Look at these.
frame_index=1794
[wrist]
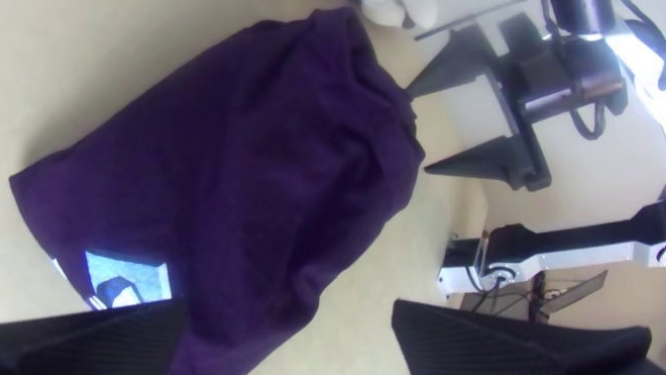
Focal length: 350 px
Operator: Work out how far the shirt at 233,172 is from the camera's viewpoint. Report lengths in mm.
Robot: Approx. 198 mm
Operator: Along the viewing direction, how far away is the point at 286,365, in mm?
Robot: Approx. 276 mm
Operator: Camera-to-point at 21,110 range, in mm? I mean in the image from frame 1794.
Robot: Approx. 154 mm
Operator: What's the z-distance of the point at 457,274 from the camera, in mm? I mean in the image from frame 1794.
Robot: Approx. 498 mm
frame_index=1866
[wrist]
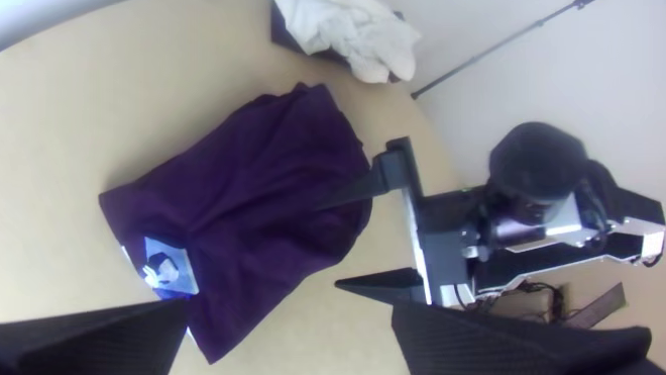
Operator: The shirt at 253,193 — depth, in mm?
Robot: Approx. 338 mm
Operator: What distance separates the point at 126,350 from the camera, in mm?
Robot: Approx. 61 mm
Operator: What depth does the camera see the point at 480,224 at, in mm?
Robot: Approx. 250 mm
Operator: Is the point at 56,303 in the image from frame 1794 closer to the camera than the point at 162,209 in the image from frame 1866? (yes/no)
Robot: Yes
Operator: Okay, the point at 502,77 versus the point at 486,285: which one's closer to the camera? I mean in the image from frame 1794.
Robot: The point at 502,77
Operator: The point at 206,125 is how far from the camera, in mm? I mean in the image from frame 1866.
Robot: Approx. 397 mm
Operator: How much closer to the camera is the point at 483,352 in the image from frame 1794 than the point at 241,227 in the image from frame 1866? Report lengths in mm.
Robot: 259 mm
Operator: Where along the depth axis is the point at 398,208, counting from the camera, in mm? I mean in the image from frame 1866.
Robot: Approx. 576 mm
